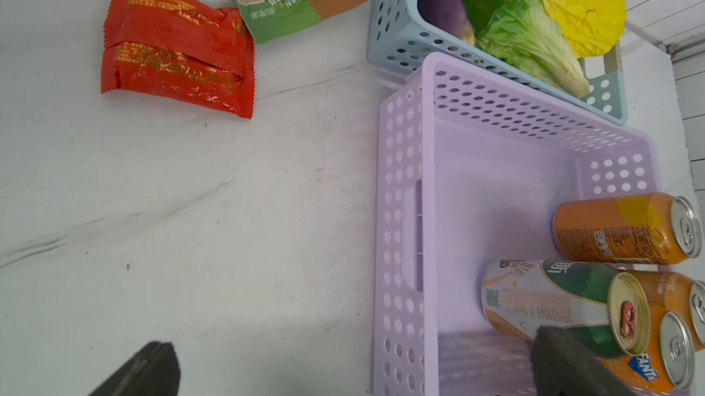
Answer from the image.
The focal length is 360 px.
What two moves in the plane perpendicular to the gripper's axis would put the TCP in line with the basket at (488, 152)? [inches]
6.8 right; 3.6 down

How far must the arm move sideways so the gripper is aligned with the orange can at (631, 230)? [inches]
11.1 right

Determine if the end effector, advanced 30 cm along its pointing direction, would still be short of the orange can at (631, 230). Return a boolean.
false

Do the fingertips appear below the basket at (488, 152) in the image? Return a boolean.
true

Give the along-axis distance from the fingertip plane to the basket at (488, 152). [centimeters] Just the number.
28.6

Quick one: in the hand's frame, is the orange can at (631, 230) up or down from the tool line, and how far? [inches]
5.0 down

